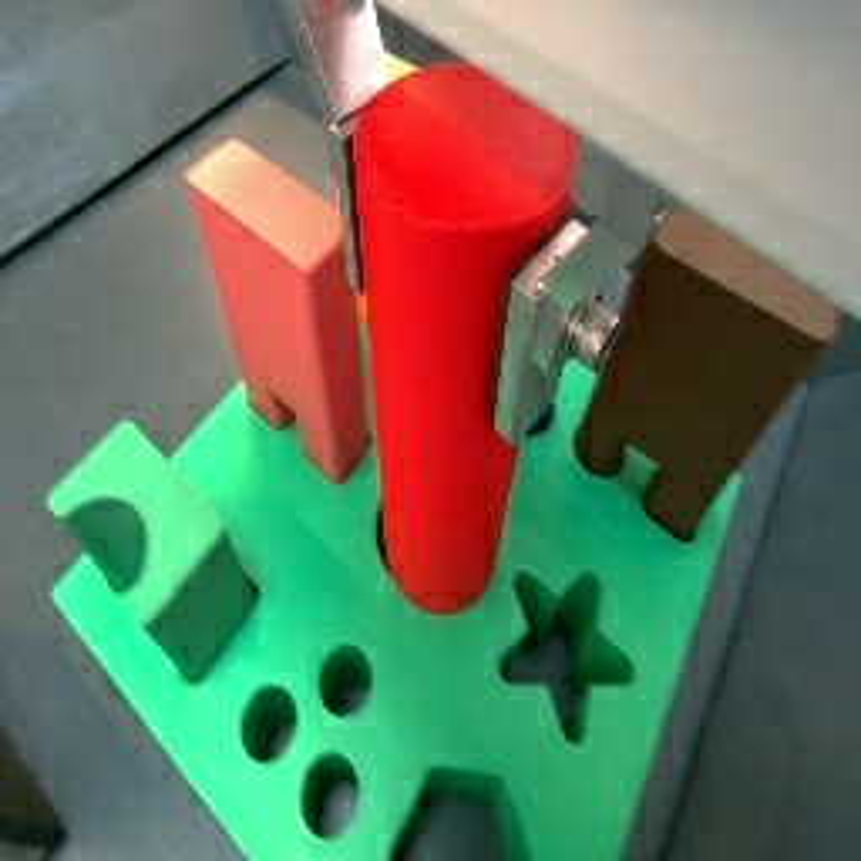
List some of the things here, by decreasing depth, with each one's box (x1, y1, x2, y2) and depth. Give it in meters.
1. green block: [54, 367, 737, 861], 0.204 m
2. green block: [47, 424, 256, 683], 0.183 m
3. brown block: [575, 209, 837, 538], 0.181 m
4. pink block: [185, 141, 370, 481], 0.175 m

